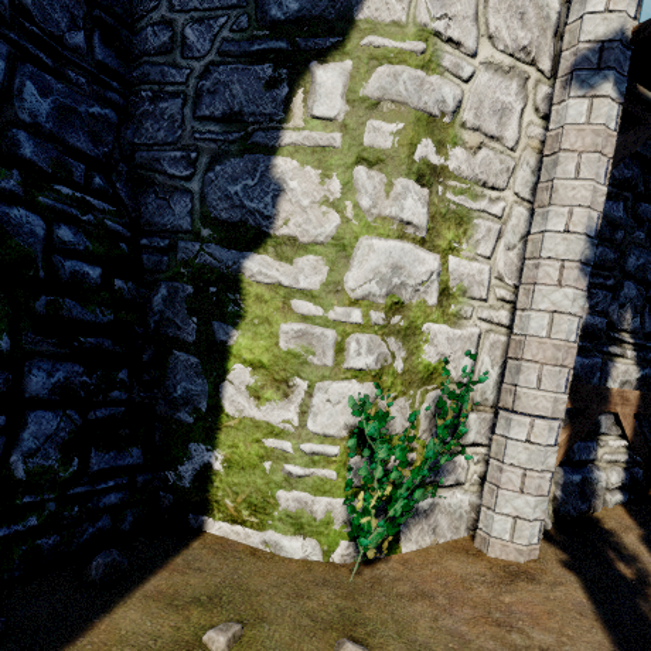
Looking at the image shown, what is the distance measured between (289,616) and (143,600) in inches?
40.8

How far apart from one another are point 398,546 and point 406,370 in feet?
5.70

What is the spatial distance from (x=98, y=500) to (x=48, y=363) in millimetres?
1265

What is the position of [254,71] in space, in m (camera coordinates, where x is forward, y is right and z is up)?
(4.36, -0.64, 2.29)

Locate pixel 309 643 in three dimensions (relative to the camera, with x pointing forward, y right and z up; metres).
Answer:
(2.86, -0.11, -2.13)

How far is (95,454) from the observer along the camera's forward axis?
153 inches

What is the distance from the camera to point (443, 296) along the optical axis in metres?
4.27

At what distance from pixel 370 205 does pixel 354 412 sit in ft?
5.85

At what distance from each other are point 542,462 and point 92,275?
175 inches

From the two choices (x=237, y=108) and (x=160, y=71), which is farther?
(x=160, y=71)

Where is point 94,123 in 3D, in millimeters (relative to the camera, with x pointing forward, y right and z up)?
(4451, -2141, 1848)

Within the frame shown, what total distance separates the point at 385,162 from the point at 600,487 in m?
4.38

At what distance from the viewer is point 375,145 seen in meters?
4.02

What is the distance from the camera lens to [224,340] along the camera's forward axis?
4.30 m

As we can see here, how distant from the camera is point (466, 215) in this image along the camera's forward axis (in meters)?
4.33

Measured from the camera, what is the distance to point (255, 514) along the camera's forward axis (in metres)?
4.08

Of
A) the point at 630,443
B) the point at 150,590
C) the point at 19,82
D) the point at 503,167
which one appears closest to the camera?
the point at 150,590

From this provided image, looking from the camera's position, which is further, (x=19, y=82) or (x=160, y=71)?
(x=160, y=71)

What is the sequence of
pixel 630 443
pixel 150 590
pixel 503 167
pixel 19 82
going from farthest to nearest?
pixel 630 443
pixel 503 167
pixel 19 82
pixel 150 590

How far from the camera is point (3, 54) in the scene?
381 centimetres

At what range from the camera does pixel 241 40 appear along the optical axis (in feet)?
14.5

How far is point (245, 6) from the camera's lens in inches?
175

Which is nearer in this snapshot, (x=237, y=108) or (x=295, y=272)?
(x=295, y=272)
